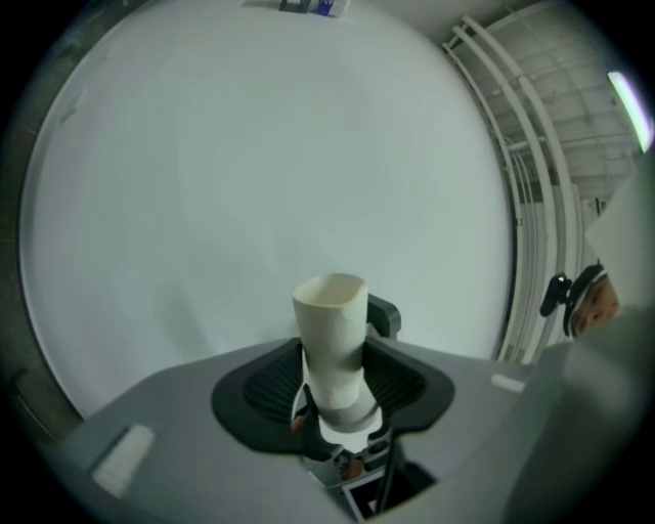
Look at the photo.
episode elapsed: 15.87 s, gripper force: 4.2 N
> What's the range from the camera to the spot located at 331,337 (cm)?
8.9
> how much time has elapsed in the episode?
15.87 s have elapsed.
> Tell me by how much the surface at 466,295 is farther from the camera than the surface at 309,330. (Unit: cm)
26.3
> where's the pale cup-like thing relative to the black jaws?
between the jaws
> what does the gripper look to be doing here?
gripping a pale hollow object
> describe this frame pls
A fisheye wrist view of black gripper jaws around a pale hollow cylinder, with a big white surface ahead and pipes and part of a person's head on the right.
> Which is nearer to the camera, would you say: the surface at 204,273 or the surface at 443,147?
surface at 204,273
